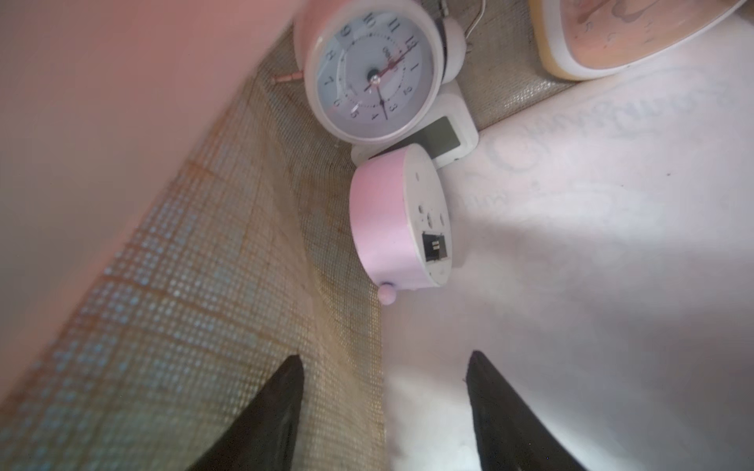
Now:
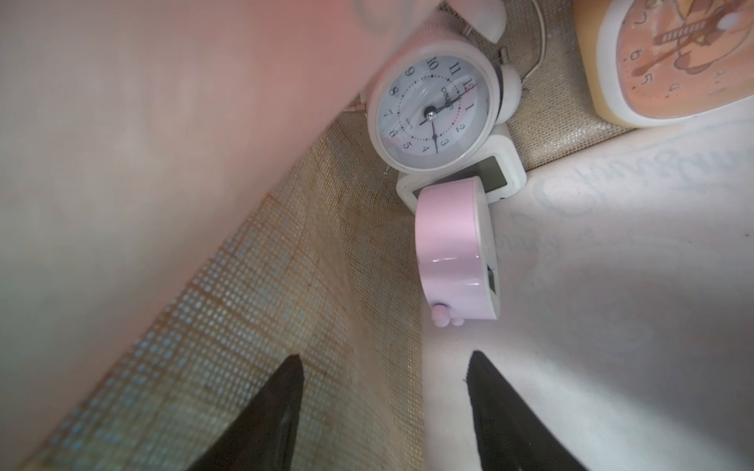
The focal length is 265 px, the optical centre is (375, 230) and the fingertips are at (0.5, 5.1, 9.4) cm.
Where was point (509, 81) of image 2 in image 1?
[453, 36]
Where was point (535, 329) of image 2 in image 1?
[484, 282]
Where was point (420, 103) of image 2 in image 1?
[361, 66]
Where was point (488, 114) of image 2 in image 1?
[433, 74]
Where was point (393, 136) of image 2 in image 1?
[337, 105]
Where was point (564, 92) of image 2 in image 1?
[512, 47]
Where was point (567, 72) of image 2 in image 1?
[515, 24]
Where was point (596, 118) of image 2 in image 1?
[543, 73]
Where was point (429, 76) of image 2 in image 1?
[367, 35]
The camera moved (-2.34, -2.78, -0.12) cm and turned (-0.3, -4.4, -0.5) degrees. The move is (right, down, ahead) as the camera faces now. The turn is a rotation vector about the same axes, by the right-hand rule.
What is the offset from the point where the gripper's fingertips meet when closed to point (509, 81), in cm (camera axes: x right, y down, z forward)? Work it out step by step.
Same point in image 1: (453, 36)
Lens distortion: small
Without the rotation = (453, 36) rotated by (0.3, 4.4, 0.5) degrees = (478, 29)
Parallax in y = 29 − 81 = -52 px
Pixels from centre = 29 − 230 = -201 px
Depth = (focal length × move down − pixels from centre × move ahead) ÷ parallax = (265 × (-2.78) − (-201) × (-0.12)) ÷ (-52) = (-736.7 − 24.12) ÷ (-52) = -760.82 ÷ (-52) = 14.6 cm
Right of the camera ≈ 7.5 cm
Down from the camera ≈ -7.7 cm
From the fingertips = (right, down, depth) − fingertips = (7.5, -7.7, 14.6) − (0.5, 5.1, 9.4) = (7.0, -12.8, 5.2) cm
Is that point where the fingertips would close? no
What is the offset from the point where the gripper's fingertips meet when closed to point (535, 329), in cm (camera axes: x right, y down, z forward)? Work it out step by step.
Same point in image 1: (484, 282)
Lens distortion: small
Without the rotation = (484, 282) rotated by (0.3, 4.4, 0.5) degrees = (508, 283)
Parallax in y = 283 − 329 = -46 px
Pixels from centre = 283 − 230 = 53 px
Depth = (focal length × move down − pixels from centre × move ahead) ÷ parallax = (265 × (-2.78) − 53 × (-0.12)) ÷ (-46) = (-736.7 − (-6.36)) ÷ (-46) = -730.34 ÷ (-46) = 15.9 cm
Right of the camera ≈ 9.7 cm
Down from the camera ≈ 5.6 cm
From the fingertips = (right, down, depth) − fingertips = (9.7, 5.6, 15.9) − (0.5, 5.1, 9.4) = (9.2, 0.5, 6.5) cm
Is that point where the fingertips would close? no
